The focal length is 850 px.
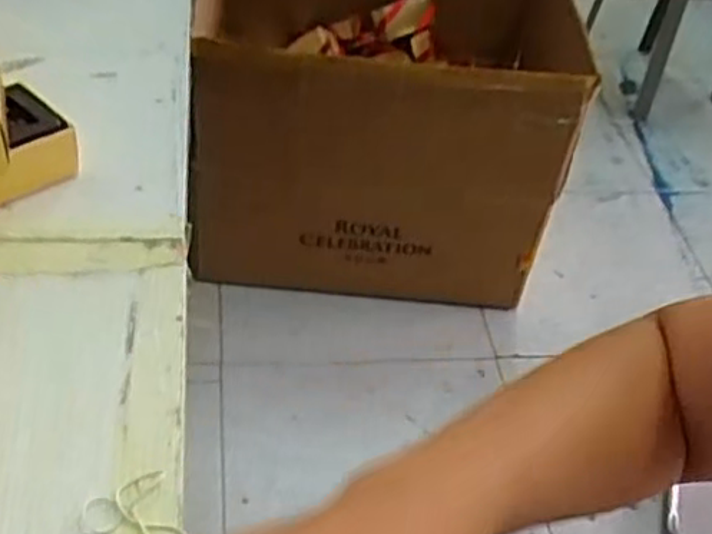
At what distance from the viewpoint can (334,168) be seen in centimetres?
127.3

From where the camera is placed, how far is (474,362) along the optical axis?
53.67 inches

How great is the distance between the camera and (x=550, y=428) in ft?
1.065

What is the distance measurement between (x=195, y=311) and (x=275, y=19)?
0.542 meters

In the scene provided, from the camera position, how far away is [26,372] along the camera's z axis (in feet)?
1.206

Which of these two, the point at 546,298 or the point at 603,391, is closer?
the point at 603,391

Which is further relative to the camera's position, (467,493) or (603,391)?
(603,391)

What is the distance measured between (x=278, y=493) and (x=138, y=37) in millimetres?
720

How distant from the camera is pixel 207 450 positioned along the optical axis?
46.54 inches

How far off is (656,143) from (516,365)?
88.5cm

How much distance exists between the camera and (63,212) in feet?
1.469

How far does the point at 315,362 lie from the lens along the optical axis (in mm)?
1374

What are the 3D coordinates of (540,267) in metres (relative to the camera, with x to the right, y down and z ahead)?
(0.321, 0.003, 1.502)

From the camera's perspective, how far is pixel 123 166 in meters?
0.480

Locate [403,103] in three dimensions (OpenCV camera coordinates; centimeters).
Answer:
(6.4, -22.1, 119.9)

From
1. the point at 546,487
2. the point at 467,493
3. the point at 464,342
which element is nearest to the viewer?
the point at 467,493

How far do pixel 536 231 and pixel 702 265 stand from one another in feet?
1.343

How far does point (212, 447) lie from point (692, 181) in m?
1.260

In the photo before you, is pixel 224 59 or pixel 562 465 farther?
pixel 224 59

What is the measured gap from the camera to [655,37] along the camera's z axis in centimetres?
225.8

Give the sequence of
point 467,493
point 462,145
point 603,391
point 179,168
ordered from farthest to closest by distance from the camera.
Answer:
1. point 462,145
2. point 179,168
3. point 603,391
4. point 467,493

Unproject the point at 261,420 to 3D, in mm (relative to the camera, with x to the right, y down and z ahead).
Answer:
(-141, 229, 1244)

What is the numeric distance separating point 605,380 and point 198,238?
108.7cm
